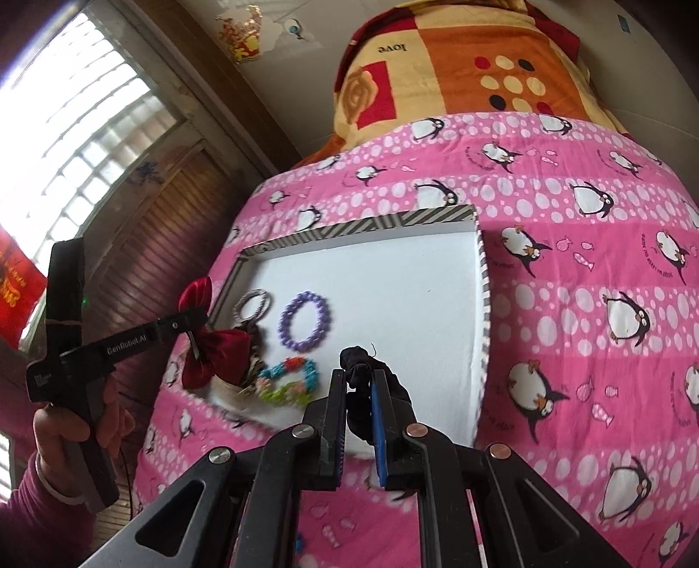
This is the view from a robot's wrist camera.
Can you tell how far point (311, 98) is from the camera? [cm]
Approximately 56.8 centimetres.
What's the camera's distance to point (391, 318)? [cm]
24.7 centimetres.
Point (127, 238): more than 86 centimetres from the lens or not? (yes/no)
no
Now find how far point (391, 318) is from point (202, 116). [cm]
My estimate is 71.2 centimetres.
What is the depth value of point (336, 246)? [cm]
I'd estimate 33.0 centimetres.
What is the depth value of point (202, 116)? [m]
Looks like 0.485 metres.
